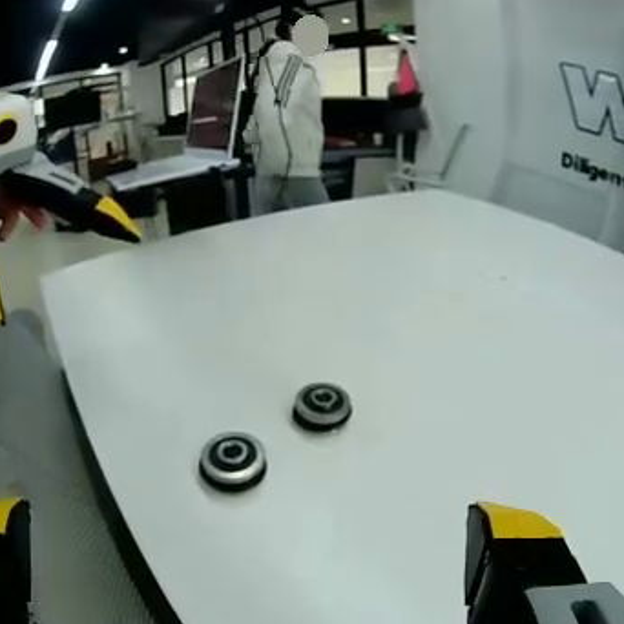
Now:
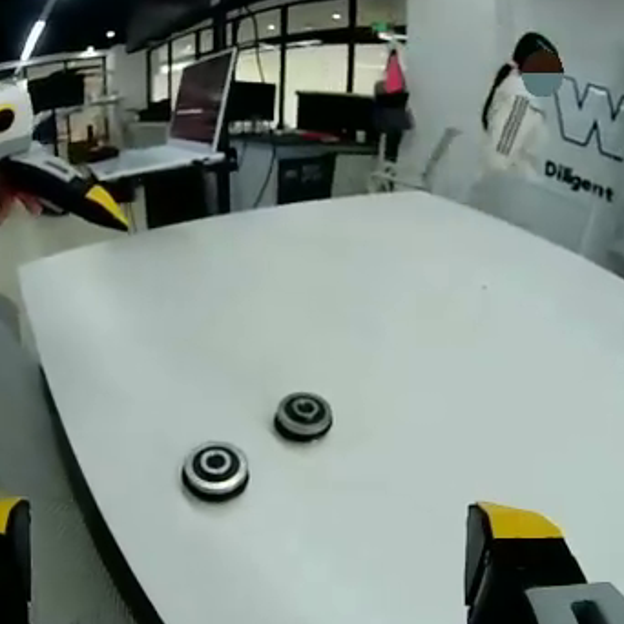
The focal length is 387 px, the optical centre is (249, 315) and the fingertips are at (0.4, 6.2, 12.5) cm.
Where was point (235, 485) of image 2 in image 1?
[252, 474]
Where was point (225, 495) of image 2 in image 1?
[242, 485]
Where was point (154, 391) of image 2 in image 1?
[173, 388]
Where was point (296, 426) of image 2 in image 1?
[314, 415]
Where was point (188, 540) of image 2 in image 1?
[205, 532]
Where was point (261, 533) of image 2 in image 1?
[278, 525]
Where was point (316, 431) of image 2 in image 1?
[335, 420]
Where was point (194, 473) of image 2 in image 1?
[211, 463]
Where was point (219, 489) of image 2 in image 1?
[236, 479]
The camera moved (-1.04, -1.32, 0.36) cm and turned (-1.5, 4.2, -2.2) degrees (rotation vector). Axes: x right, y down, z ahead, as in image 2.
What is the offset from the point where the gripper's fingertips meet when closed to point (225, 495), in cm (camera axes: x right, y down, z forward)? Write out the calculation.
Same point in image 1: (242, 485)
Lens distortion: too large to triangulate
Depth by eye ≈ 22.6 cm
Right of the camera ≈ -1.5 cm
Down from the camera ≈ 11.4 cm
Offset = (right, down, depth) - fingertips = (-1.5, 11.4, 22.6) - (0.4, 6.2, 12.5) = (-1.9, 5.2, 10.1) cm
Between the fingers? no
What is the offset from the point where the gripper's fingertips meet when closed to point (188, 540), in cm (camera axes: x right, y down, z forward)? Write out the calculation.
Same point in image 1: (205, 532)
Lens distortion: too large to triangulate
Depth by eye ≈ 20.6 cm
Right of the camera ≈ -3.7 cm
Down from the camera ≈ 13.8 cm
Offset = (right, down, depth) - fingertips = (-3.7, 13.8, 20.6) - (0.4, 6.2, 12.5) = (-4.1, 7.6, 8.1) cm
Between the fingers? no
